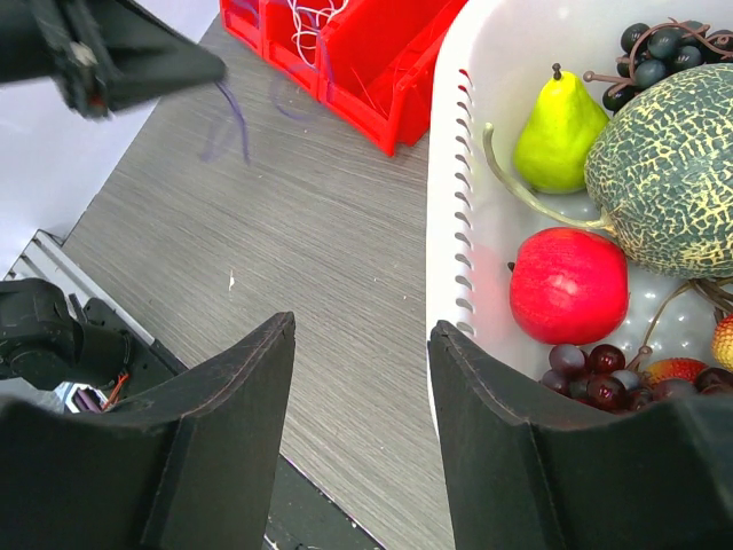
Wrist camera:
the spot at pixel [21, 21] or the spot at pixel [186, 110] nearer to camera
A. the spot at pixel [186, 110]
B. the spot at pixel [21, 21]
B
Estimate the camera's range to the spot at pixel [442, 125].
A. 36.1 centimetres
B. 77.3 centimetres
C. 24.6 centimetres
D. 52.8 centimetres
C
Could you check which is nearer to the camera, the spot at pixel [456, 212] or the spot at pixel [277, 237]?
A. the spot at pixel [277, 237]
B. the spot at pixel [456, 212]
B
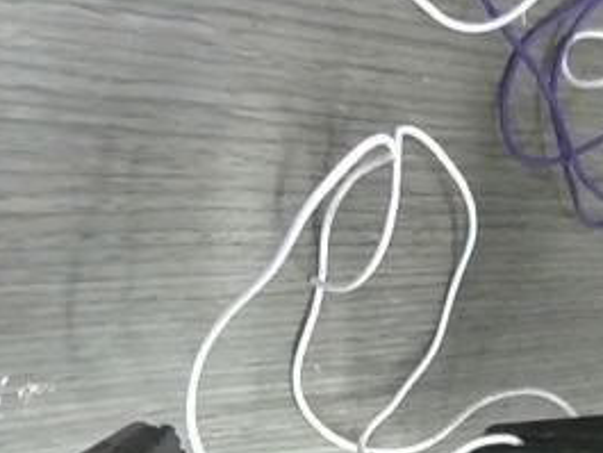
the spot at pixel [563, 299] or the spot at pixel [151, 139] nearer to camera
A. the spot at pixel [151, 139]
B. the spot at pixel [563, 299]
A
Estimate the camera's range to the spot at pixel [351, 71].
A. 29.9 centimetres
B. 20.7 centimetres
B
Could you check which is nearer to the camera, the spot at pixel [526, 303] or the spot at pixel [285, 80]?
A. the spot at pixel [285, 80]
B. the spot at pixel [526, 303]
A
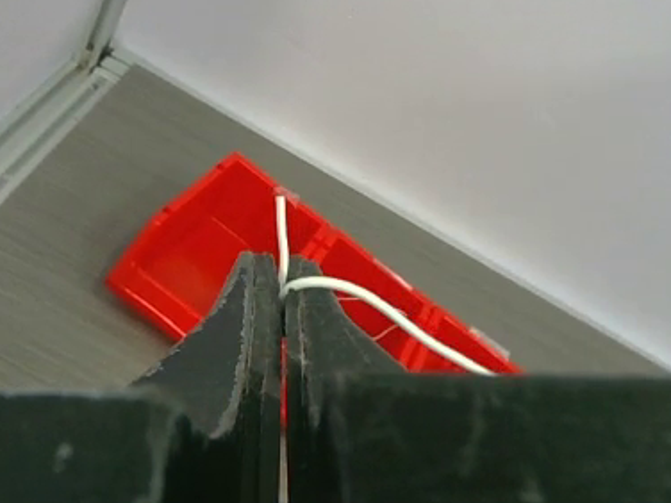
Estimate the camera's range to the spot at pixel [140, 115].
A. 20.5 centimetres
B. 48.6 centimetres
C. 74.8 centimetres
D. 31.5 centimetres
C
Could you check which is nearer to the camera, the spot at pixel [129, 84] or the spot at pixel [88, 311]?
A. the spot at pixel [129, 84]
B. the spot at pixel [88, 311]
B
